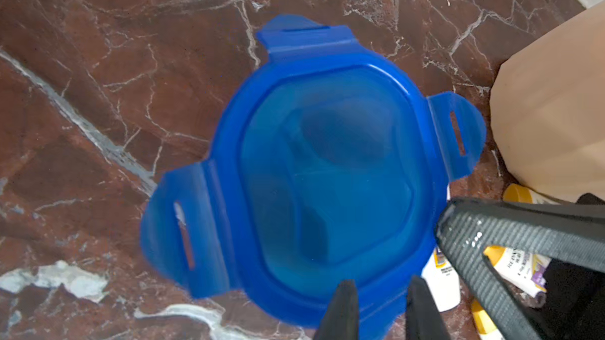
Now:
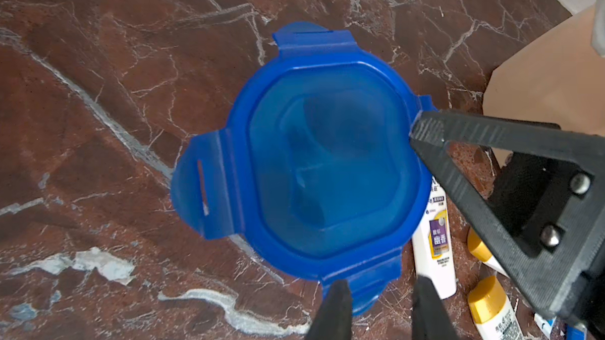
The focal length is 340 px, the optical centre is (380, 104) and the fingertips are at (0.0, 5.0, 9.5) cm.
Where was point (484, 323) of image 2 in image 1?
[488, 333]
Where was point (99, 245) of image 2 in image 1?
[66, 258]
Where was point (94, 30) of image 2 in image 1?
[59, 15]
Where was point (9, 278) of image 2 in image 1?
out of view
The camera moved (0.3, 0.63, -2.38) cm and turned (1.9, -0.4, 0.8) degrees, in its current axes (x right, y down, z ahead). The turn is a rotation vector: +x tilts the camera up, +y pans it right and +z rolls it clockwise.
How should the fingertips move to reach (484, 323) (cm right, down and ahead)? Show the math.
In image 1: (488, 333)
Lens distortion: small
With the camera's turn undone = (488, 333) rotated by (-1.9, 0.4, -0.8) degrees = (497, 349)
Shift in y = 349 - 323 = 26 px
Pixels from centre = 349 - 104 = 245 px
Depth = (focal length * move down - pixels from centre * move ahead) / shift = (340 * 0.63 - 245 * (-2.38)) / 26 = (214.2 - (-583.1)) / 26 = 797.3 / 26 = 30.7 cm
Right of the camera: about 9.4 cm
Down from the camera: about 18.6 cm
Offset = (right, down, depth) - fingertips = (9.4, 18.6, 30.7) - (0.0, 5.0, 9.5) = (9.4, 13.6, 21.2) cm
Would closing now pinch that exact spot? no
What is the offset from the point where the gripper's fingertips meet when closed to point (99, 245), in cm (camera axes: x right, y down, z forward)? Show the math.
In image 1: (66, 258)
Lens distortion: small
With the camera's turn undone = (66, 258) rotated by (-1.9, 0.4, -0.8) degrees = (68, 275)
Shift in x = 68 - 99 = -31 px
Pixels from centre = 68 - 380 = -312 px
Depth = (focal length * move right - pixels from centre * move ahead) / shift = (340 * 0.3 - (-312) * (-2.38)) / (-31) = (102 - 742.56) / (-31) = -640.56 / (-31) = 20.7 cm
Right of the camera: about -17.2 cm
Down from the camera: about 8.1 cm
Offset = (right, down, depth) - fingertips = (-17.2, 8.1, 20.7) - (0.0, 5.0, 9.5) = (-17.2, 3.1, 11.2) cm
Would closing now pinch that exact spot? no
